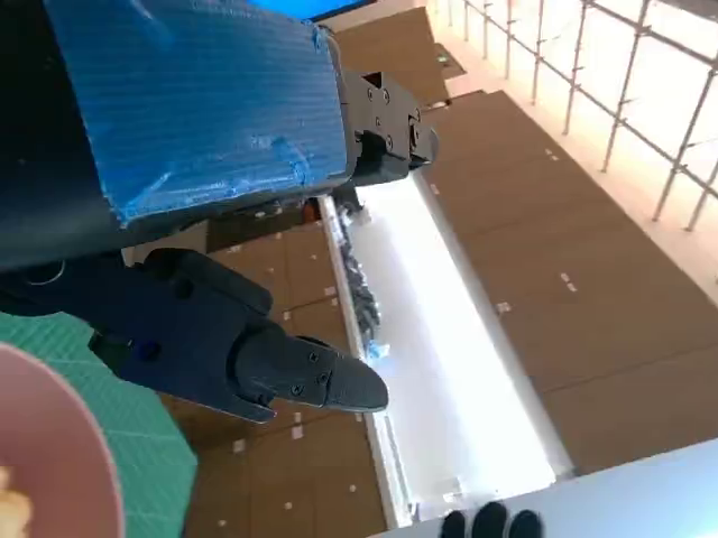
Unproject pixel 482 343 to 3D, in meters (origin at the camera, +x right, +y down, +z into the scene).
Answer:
(0.673, 0.385, 2.361)

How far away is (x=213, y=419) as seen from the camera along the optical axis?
1788 millimetres

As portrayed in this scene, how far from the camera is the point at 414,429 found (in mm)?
2164

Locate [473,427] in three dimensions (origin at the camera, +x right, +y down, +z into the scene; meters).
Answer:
(0.556, 0.745, 2.095)

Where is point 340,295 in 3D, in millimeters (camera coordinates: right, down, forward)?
(-90, 124, 2334)

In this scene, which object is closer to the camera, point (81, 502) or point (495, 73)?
point (81, 502)

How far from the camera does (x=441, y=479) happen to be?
6.527 ft

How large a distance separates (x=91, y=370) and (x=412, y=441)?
193.1 centimetres

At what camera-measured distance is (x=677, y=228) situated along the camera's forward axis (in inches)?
105.66

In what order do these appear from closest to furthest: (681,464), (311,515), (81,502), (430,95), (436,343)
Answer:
(81,502)
(681,464)
(311,515)
(436,343)
(430,95)

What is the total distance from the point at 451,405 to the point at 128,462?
1.955 metres

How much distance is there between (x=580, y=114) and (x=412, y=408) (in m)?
2.737

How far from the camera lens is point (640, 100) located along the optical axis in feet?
9.957

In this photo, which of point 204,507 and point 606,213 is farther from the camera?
point 606,213

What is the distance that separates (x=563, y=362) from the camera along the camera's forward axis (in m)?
1.930

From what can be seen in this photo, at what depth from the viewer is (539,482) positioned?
5.933ft

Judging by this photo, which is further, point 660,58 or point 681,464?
point 660,58

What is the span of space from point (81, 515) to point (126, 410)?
0.673ft

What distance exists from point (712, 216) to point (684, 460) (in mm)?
2409

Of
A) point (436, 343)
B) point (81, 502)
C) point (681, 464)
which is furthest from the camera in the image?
point (436, 343)

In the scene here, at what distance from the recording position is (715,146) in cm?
263.1

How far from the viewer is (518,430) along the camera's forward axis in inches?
79.58

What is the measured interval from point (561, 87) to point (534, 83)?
10.37 inches
